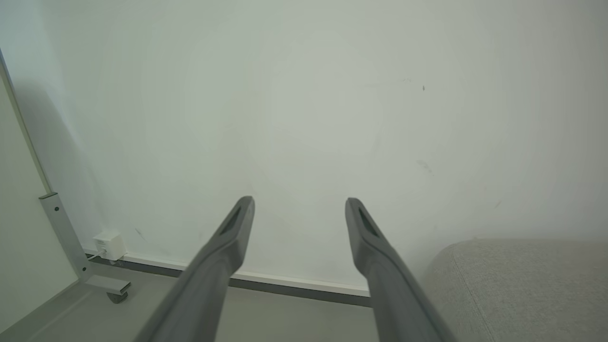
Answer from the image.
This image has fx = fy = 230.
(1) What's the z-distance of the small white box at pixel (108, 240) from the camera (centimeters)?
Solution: 81.3 centimeters
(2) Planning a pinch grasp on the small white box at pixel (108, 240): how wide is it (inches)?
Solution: 3.8 inches
